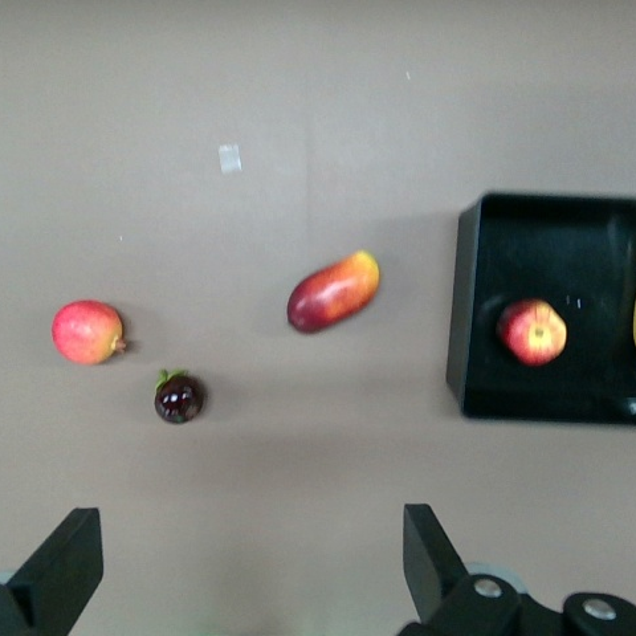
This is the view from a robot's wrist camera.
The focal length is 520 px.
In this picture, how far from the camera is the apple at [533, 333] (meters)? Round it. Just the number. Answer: 0.56
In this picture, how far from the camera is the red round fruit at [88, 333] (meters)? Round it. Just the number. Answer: 0.59
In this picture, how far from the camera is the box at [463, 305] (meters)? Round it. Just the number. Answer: 0.57
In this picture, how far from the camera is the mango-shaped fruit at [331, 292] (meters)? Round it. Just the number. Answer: 0.58
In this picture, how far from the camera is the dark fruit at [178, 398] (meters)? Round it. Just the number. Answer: 0.60
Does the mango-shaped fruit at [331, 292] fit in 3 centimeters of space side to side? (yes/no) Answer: no
